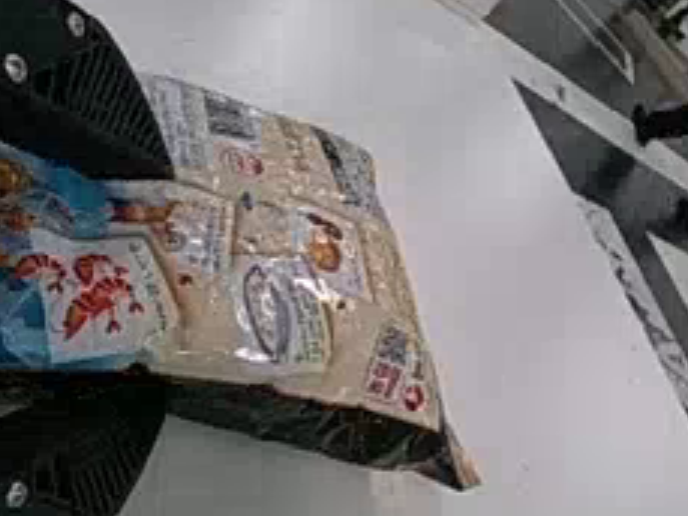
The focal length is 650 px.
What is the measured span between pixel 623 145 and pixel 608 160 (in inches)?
20.67

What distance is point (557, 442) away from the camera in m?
0.34

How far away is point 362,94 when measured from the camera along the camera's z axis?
0.46 metres

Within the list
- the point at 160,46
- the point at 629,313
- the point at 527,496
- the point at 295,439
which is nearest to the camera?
the point at 295,439

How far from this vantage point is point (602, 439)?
1.216 ft

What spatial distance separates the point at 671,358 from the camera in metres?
2.49

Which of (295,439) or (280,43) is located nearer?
(295,439)

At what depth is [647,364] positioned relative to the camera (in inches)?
18.36

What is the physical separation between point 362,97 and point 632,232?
3.00 m

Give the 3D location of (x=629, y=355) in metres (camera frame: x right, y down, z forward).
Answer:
(0.206, 0.070, 0.457)

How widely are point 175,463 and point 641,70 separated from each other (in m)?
7.05

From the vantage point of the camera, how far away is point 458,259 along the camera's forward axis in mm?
400

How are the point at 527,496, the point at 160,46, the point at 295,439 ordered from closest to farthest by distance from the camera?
the point at 295,439 < the point at 527,496 < the point at 160,46

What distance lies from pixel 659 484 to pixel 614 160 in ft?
12.10

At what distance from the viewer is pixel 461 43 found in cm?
67.5

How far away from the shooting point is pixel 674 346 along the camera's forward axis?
2574 millimetres

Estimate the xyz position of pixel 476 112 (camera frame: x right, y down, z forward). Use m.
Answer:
(0.117, -0.128, 0.574)

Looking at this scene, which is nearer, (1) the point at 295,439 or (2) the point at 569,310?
(1) the point at 295,439

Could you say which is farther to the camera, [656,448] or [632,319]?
[632,319]

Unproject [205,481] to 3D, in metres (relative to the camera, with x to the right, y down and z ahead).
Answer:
(-0.045, 0.074, 0.215)

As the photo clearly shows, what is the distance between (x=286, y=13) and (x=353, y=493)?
13.68 inches

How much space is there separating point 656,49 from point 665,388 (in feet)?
26.47

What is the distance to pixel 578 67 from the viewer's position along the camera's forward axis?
15.006 feet
